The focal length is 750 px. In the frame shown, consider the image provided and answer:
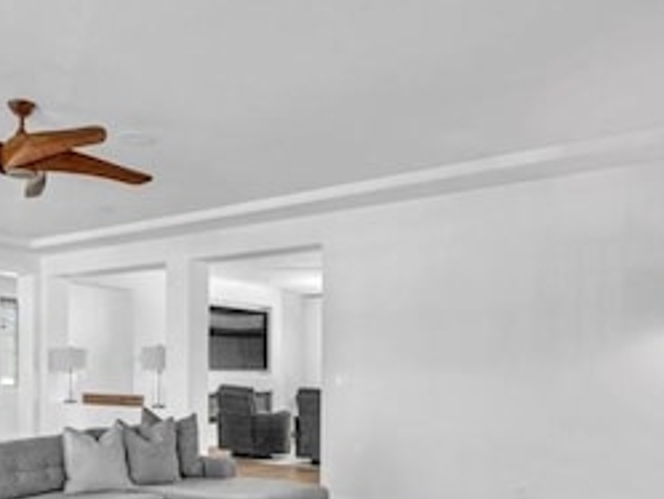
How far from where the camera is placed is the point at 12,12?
10.4 ft

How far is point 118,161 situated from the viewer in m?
5.38

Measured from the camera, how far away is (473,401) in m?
5.87

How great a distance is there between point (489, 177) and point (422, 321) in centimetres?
124

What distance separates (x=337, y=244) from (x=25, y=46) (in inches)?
147

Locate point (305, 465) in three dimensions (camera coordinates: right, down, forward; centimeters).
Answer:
(-35, 272, 912)

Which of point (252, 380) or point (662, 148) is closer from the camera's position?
point (662, 148)

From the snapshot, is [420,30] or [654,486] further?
[654,486]

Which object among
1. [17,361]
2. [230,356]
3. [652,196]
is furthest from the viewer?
[230,356]

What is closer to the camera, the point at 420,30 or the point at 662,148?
the point at 420,30

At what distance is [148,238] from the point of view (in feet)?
26.5

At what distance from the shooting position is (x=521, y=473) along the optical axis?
5.57 metres

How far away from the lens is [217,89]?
4168 millimetres

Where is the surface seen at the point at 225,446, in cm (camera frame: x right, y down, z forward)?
(-147, 270, 982)

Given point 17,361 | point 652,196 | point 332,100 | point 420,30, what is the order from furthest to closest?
1. point 17,361
2. point 652,196
3. point 332,100
4. point 420,30

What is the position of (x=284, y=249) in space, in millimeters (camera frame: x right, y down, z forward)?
(-485, 29, 7117)

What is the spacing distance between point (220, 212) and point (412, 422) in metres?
2.61

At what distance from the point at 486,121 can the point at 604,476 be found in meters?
2.54

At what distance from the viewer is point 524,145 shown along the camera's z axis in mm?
5307

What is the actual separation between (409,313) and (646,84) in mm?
2579

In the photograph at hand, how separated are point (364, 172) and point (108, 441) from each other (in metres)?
2.77

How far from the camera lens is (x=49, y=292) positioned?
356 inches

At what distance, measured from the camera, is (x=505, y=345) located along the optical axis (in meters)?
5.80
